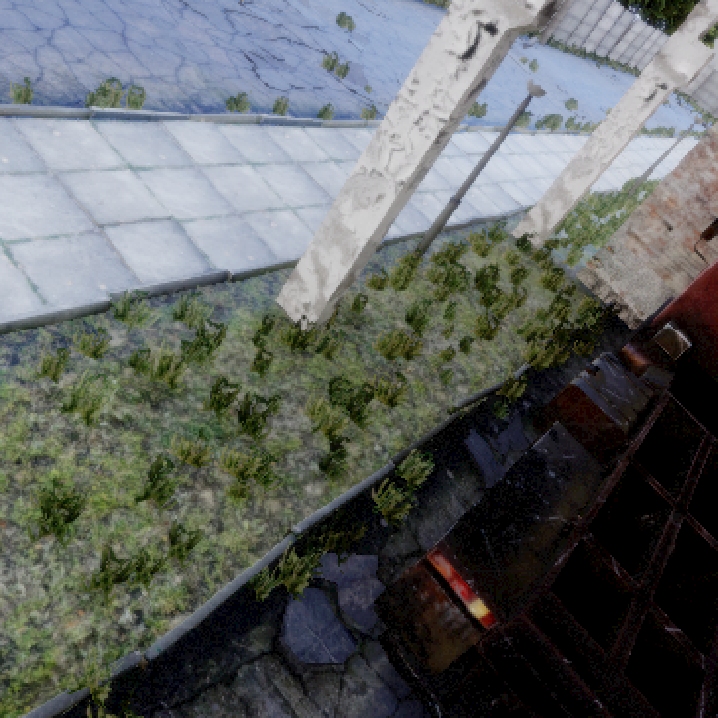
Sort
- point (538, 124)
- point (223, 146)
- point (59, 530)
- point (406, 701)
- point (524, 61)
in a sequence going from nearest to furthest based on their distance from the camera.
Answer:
point (59, 530) < point (406, 701) < point (223, 146) < point (538, 124) < point (524, 61)

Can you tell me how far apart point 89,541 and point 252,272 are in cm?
374

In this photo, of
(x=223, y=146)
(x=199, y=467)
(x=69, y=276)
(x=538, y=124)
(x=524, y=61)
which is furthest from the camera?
(x=524, y=61)

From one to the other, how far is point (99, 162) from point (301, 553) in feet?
17.7

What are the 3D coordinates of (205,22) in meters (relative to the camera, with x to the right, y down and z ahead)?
(-3.02, -6.74, 12.34)

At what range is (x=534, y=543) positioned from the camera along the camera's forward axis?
5067 millimetres

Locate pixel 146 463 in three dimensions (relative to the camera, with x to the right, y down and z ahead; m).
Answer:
(-1.77, 0.85, 5.63)

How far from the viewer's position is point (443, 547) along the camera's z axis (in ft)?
15.0

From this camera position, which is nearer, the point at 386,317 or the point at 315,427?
the point at 315,427

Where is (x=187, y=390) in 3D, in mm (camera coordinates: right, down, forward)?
(-1620, 270, 6317)

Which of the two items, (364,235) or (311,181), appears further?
(311,181)

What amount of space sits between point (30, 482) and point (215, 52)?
9386mm

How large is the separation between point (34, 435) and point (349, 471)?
9.30 feet

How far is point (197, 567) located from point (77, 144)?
18.1ft

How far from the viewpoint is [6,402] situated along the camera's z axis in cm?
540

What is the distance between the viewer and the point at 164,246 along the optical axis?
7422 mm

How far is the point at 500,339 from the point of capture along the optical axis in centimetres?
984

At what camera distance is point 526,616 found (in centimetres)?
426

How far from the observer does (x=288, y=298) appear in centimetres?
769

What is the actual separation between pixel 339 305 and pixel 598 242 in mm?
9692

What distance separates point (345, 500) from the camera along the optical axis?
6162mm

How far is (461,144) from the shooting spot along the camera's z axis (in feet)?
49.5

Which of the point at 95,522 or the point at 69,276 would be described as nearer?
the point at 95,522
